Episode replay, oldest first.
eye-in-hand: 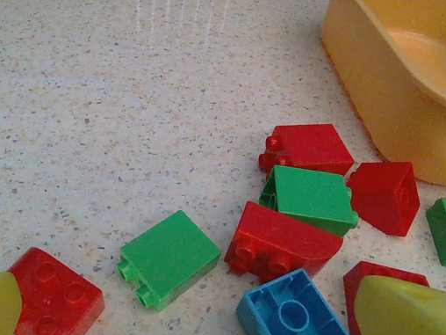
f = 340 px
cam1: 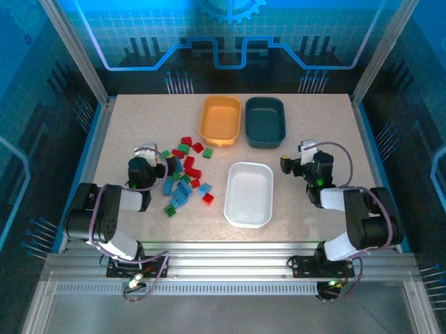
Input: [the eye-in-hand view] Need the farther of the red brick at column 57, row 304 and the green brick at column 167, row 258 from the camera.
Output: The green brick
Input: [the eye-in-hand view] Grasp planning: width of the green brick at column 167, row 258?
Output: Approximately 4 centimetres
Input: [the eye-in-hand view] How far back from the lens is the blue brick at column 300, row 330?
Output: Approximately 14 centimetres
